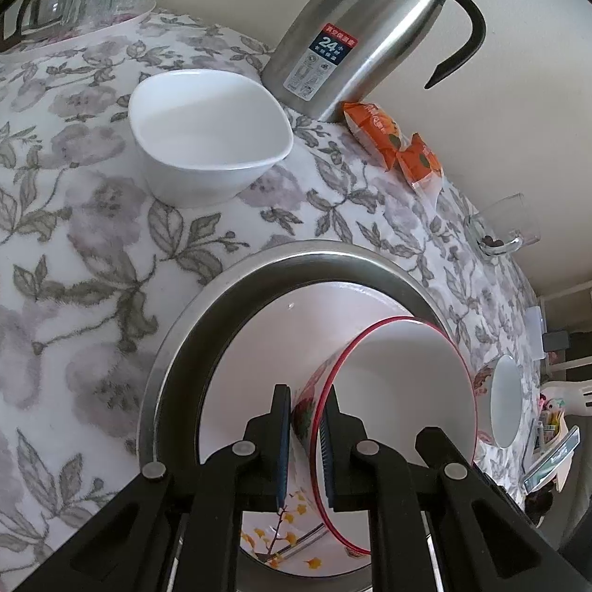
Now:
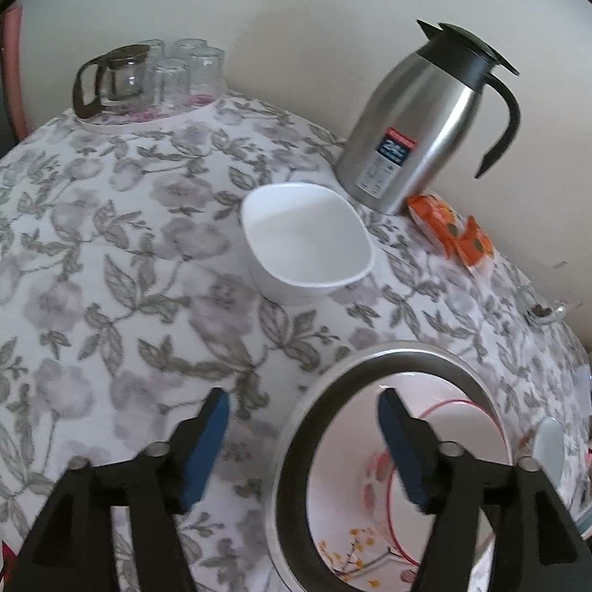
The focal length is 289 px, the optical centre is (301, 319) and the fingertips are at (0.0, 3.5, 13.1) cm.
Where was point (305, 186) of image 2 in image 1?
[215, 73]
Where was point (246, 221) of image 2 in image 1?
[136, 110]
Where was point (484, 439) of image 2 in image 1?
[443, 368]
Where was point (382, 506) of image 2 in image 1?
[307, 470]
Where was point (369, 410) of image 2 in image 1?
[283, 332]
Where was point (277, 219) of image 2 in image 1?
[177, 109]
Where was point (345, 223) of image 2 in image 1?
[261, 109]
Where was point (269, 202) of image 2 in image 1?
[168, 91]
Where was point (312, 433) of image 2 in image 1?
[203, 365]
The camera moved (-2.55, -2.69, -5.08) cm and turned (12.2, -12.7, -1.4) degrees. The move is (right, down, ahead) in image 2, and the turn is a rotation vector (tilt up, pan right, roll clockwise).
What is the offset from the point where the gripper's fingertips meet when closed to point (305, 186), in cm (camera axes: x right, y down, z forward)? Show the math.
Match in image 1: (215, 73)
Lens distortion: too large to triangulate
Estimated depth ≈ 24.8 cm
Right of the camera ≈ 0.4 cm
Down from the camera ≈ -12.4 cm
From the fingertips = (right, down, depth) - fingertips = (0.4, -12.4, 24.8) - (0.0, 3.5, 13.1) = (0.4, -15.9, 11.7) cm
Between the fingers? no
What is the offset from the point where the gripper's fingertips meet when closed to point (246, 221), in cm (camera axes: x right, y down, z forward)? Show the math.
Match in image 1: (136, 110)
Lens distortion: too large to triangulate
Estimated depth ≈ 21.2 cm
Right of the camera ≈ -4.3 cm
Down from the camera ≈ -7.6 cm
From the fingertips = (right, down, depth) - fingertips = (-4.3, -7.6, 21.2) - (0.0, 3.5, 13.1) = (-4.3, -11.1, 8.1) cm
Between the fingers? no
